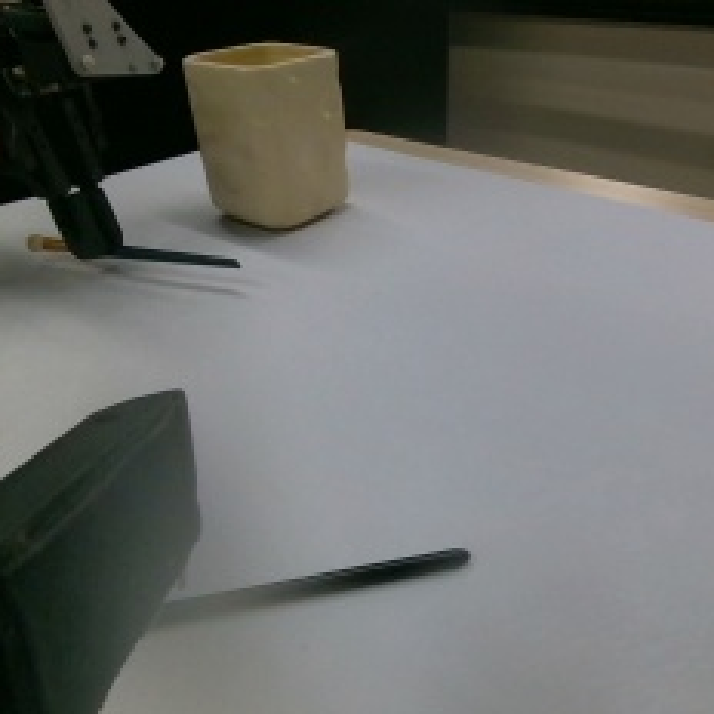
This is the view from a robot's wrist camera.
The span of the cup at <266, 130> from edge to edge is 10 centimeters.
